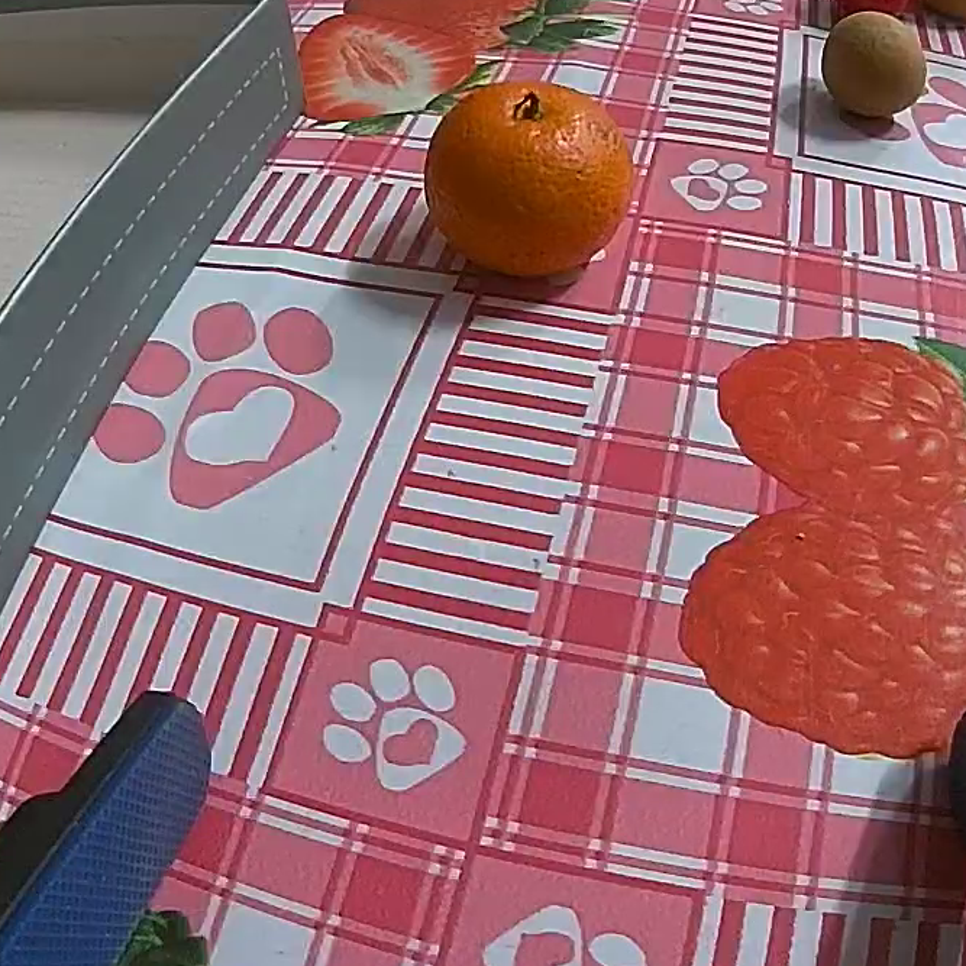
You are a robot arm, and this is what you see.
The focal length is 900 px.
Prompt: Disregarding distance from the camera, which is smaller: the orange at (x=525, y=165) or the brown round fruit at (x=871, y=61)?
[A] the brown round fruit
[B] the orange
Response: A

Prompt: in the frame, does the orange at (x=525, y=165) sit left or right of the brown round fruit at (x=871, y=61)?
[A] right
[B] left
Response: B

